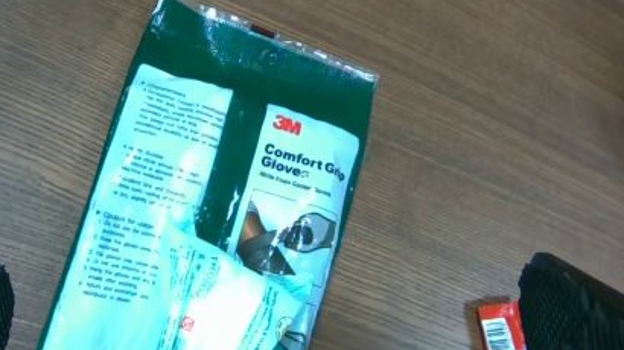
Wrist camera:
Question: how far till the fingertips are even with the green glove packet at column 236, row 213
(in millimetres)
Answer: 131

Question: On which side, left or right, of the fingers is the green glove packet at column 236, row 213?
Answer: left

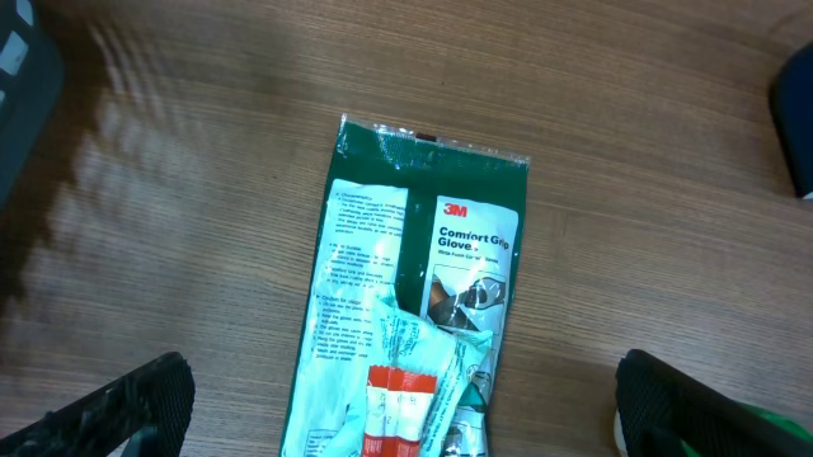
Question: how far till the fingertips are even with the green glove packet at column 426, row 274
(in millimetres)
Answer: 156

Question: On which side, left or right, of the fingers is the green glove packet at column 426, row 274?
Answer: right

